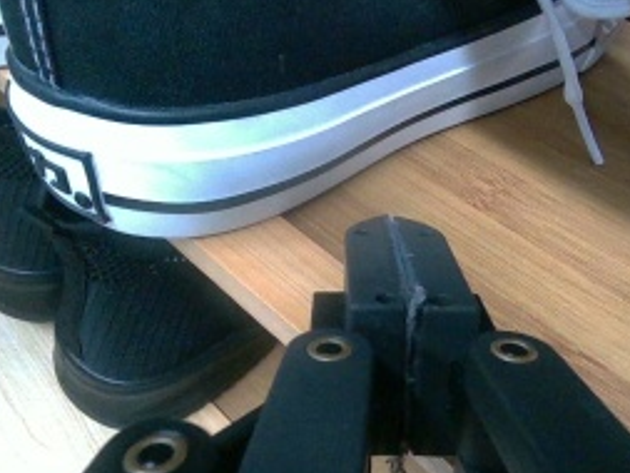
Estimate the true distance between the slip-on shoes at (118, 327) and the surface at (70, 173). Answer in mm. about 141 millimeters
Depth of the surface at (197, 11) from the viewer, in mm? about 98 millimeters
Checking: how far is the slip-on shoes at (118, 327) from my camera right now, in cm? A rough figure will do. about 24 centimeters
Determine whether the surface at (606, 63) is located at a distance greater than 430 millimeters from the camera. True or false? false
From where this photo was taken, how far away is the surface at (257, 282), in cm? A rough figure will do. about 12 centimeters
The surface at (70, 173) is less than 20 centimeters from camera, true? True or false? true
